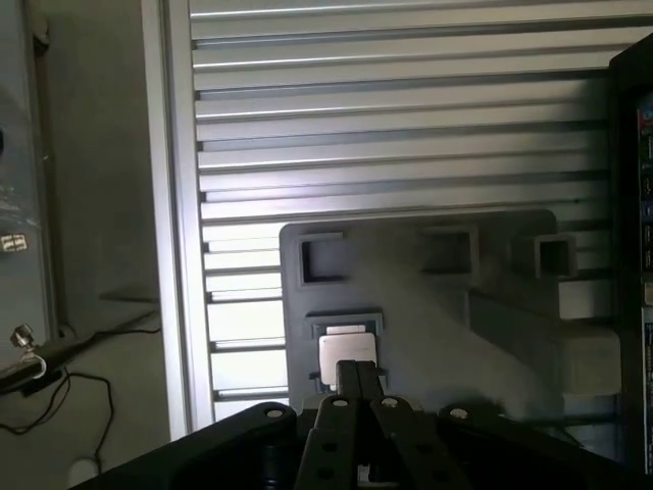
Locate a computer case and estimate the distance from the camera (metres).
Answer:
(628,204), 0.297 metres

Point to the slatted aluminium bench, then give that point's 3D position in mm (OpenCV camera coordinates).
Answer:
(388, 123), at (48, -99, 312)

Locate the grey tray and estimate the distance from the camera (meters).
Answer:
(450,316), 0.310 meters

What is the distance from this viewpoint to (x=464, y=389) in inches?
12.31

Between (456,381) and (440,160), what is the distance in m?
0.173

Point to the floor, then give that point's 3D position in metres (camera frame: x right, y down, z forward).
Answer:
(102, 204), at (-0.631, -0.127, 1.127)

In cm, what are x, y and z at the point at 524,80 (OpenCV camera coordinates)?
(15.5, -13.2, 31.1)

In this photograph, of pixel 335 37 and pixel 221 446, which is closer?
pixel 221 446

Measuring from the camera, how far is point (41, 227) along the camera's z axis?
1.038 m

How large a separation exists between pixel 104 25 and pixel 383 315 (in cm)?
125.5

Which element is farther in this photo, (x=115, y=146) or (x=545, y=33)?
(x=115, y=146)

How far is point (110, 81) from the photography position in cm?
112.2

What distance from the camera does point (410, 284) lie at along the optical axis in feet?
1.014

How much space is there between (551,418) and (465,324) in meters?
0.104

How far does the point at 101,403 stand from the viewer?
3.762ft

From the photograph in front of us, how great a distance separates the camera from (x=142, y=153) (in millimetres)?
1122

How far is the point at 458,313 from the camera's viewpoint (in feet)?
1.016

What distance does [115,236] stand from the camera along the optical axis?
1128 millimetres

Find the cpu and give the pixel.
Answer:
(344,352)

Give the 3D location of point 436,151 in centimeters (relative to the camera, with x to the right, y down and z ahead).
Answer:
(8.6, -7.6, 31.3)

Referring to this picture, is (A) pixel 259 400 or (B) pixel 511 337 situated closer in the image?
(B) pixel 511 337

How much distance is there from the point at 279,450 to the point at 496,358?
26.1cm
